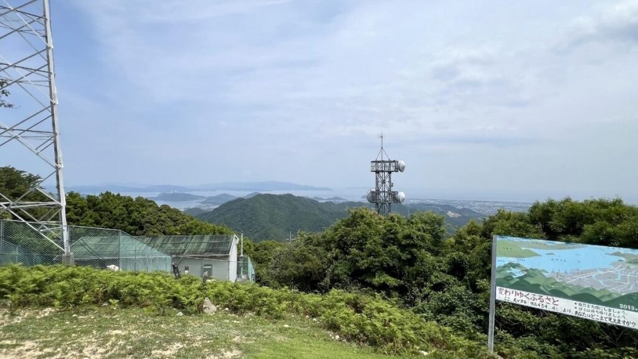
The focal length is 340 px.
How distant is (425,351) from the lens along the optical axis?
6977 millimetres

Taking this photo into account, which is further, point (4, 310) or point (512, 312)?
point (512, 312)

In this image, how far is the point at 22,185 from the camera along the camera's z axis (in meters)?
27.9

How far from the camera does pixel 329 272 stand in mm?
15406

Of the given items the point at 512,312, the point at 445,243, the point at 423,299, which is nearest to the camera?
the point at 512,312

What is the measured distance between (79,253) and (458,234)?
47.9 feet

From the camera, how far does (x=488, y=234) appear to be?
13930 mm

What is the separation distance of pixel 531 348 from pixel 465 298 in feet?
8.05

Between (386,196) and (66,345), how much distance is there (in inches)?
1038

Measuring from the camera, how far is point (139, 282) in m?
7.81

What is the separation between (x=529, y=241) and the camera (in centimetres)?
697

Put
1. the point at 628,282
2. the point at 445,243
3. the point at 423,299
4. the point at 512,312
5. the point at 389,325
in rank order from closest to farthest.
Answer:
the point at 628,282 < the point at 389,325 < the point at 512,312 < the point at 423,299 < the point at 445,243

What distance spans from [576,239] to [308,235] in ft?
38.9

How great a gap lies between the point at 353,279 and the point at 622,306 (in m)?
9.80

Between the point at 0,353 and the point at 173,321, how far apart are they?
8.06 ft

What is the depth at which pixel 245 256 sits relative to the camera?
25.8 m

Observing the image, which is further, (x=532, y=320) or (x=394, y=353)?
(x=532, y=320)

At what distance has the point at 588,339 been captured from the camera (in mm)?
7672

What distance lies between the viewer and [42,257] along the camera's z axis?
31.5 ft

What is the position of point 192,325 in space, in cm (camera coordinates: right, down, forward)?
(-237, 274, 636)

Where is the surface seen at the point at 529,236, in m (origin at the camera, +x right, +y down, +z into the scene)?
(6.61, 1.79, 10.63)

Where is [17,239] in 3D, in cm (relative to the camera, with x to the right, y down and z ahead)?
(-812, 160, 911)

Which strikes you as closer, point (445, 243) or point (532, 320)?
point (532, 320)
